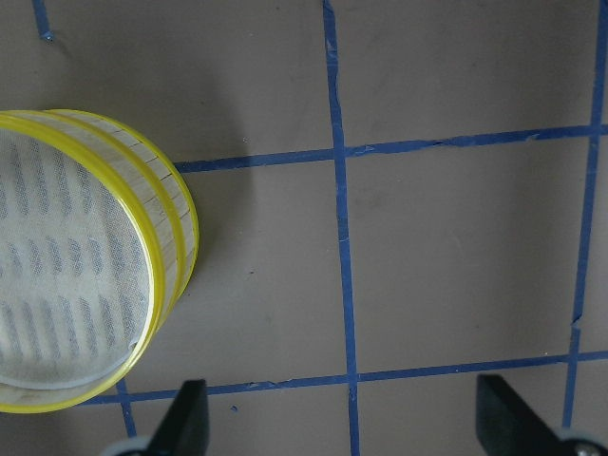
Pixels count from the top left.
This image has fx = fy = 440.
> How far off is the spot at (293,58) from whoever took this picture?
Close to 0.383 meters.
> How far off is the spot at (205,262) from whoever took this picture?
Close to 0.432 meters.
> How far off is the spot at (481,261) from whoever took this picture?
Close to 0.435 meters.
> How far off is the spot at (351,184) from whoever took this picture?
Close to 0.413 meters.
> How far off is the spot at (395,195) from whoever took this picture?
Close to 0.415 meters.
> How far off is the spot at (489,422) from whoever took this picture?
Close to 0.136 meters.
